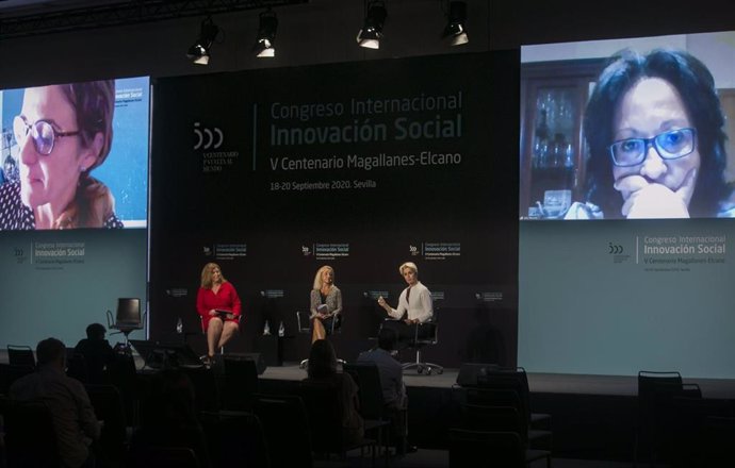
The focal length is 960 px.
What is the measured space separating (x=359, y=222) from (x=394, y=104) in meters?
1.56

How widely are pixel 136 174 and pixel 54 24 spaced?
9.45 feet

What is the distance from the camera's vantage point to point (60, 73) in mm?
14781

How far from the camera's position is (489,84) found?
11.6 meters

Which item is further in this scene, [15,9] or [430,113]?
[15,9]

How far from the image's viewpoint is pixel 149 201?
43.8 ft

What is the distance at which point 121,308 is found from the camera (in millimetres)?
13000

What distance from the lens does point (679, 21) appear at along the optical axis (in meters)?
11.3

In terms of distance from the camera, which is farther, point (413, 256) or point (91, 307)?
point (91, 307)

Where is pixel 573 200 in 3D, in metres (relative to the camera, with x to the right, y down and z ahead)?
(2.34, -0.38, 10.95)

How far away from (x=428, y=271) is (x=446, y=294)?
1.18 feet

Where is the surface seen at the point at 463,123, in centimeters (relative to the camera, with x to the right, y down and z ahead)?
(118, -135, 1177)

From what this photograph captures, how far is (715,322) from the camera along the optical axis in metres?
10.8

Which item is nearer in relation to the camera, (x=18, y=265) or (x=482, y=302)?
(x=482, y=302)

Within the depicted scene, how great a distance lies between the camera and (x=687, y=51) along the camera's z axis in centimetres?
1062

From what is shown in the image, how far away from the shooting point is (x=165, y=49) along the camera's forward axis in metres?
14.0

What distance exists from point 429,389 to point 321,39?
6249mm

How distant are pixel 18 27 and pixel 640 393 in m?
11.2

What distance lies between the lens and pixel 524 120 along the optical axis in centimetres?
1144

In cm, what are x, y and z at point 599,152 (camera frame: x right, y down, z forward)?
(262, -92, 1090)

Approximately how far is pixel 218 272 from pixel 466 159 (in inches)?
136
